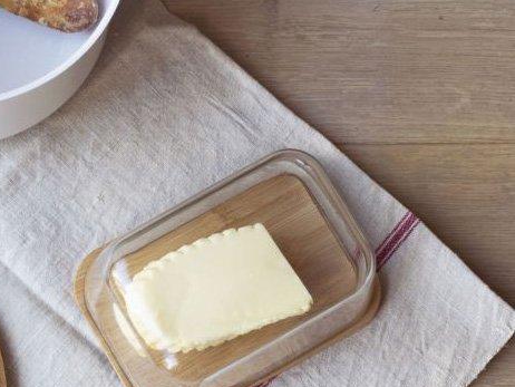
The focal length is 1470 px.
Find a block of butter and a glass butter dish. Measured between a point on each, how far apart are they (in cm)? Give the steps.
Block of butter: at (212, 291), depth ≈ 85.3 cm
Glass butter dish: at (229, 287), depth ≈ 85.4 cm
Difference across the image ≈ 1.0 cm
Depth difference = 85.4 − 85.3 = 0.1 cm
Straight-line distance = √(difference across the image² + depth difference²) = √(1.0² + 0.1²) = 1.0 cm
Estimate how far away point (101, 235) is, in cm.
89.5
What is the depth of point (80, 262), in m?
0.888
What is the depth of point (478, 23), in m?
0.937
